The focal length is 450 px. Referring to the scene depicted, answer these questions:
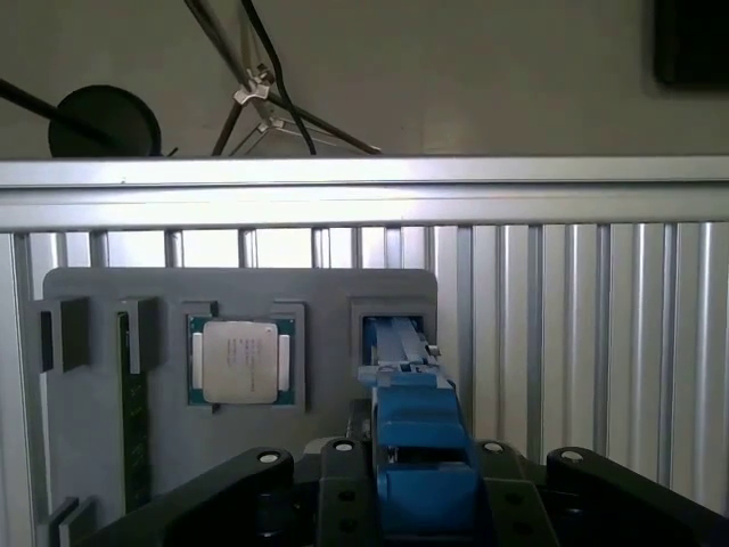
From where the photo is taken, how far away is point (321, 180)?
0.245 m

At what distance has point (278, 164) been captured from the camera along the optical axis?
0.244 metres

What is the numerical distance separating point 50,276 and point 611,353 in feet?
1.012

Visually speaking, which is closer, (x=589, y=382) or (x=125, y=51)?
(x=589, y=382)

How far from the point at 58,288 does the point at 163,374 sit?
6.8 cm

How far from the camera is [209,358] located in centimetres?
22.4

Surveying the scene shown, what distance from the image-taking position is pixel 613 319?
26.1 cm

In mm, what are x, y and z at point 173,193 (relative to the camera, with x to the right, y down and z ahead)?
(-101, -46, 240)

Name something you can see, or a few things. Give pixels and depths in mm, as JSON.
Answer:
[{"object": "disk", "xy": [417, 422], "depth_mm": 110}, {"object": "square silver chip", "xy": [239, 361], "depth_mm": 225}]

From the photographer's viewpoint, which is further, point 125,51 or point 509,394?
point 125,51

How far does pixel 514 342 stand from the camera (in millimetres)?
256

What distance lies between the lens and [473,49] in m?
1.069

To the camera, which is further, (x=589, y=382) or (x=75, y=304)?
(x=589, y=382)

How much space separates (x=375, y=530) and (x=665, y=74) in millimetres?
1337

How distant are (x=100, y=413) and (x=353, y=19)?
106.0 cm

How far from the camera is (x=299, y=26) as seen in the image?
1.032 meters

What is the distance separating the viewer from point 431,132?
1061 mm

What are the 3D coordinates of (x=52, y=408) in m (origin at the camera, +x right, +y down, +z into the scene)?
(-0.162, 0.067, 0.233)
